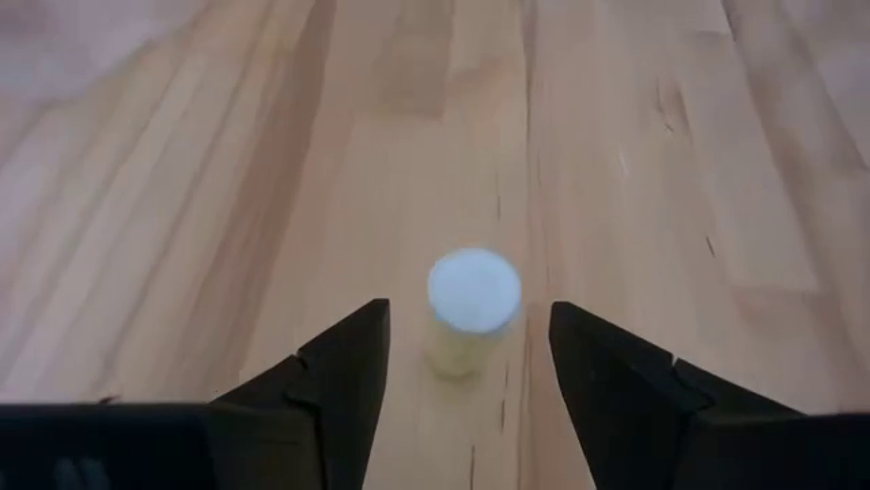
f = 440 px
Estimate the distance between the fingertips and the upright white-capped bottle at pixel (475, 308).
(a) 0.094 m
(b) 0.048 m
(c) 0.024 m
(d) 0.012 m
(d) 0.012 m
